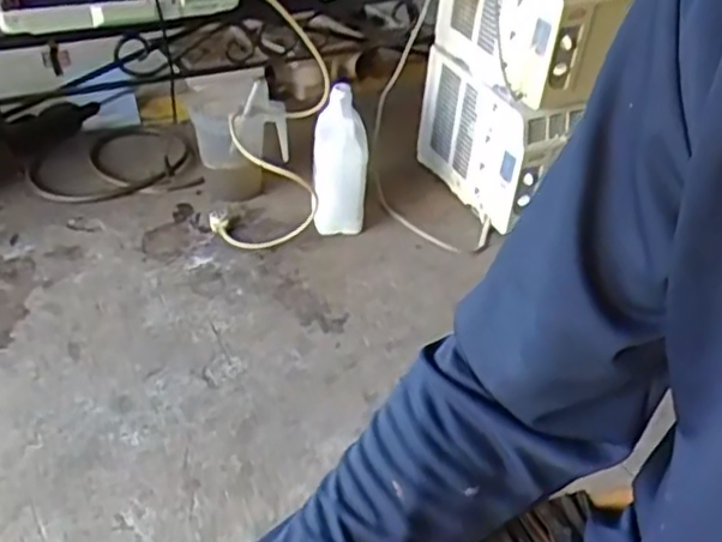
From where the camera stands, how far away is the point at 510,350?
0.417 meters

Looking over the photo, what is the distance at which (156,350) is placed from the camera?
4.424ft

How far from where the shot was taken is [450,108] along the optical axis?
1774 mm

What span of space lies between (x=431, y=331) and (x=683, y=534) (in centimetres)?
114.1

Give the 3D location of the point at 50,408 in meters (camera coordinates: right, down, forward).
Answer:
(-0.499, 0.221, 1.225)

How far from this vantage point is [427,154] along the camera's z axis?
1863 millimetres

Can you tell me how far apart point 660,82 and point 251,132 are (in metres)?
1.354

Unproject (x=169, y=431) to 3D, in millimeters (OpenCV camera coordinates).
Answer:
(-311, 260, 1235)

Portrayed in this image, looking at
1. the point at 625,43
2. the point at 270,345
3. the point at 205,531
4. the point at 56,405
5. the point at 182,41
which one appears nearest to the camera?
the point at 625,43

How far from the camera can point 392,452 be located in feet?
1.482

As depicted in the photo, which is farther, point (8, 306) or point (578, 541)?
point (8, 306)

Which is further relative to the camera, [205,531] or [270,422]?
[270,422]

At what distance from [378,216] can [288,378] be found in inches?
21.14

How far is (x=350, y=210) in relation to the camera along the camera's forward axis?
1629 mm

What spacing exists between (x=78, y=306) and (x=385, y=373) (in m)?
0.588

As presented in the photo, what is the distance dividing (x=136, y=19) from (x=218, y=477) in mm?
835

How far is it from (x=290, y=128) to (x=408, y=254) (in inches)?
14.94

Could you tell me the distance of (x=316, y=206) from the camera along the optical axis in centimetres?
159.5

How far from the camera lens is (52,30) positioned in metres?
1.343

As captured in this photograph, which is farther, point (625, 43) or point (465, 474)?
point (465, 474)

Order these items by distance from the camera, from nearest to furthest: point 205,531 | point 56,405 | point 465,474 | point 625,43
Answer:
point 625,43, point 465,474, point 205,531, point 56,405

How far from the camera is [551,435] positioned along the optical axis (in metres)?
0.438

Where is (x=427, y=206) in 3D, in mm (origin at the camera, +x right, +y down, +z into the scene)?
(160, -154, 1829)
